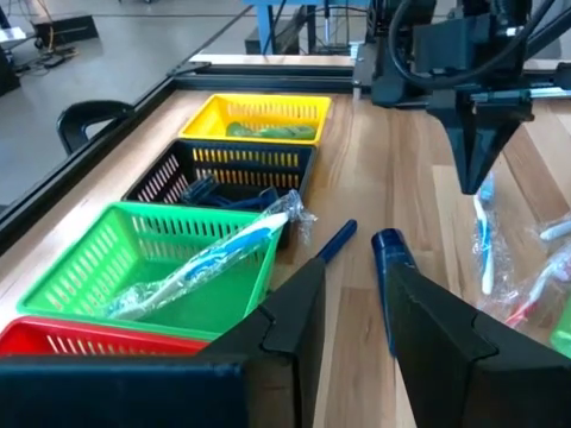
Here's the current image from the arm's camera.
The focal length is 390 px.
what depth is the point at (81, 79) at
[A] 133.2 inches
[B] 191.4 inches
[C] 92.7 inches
A
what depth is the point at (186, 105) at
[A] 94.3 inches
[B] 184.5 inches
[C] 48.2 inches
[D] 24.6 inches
D
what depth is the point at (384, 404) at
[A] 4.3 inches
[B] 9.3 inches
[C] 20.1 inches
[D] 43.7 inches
B
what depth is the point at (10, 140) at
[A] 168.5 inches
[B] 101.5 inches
B
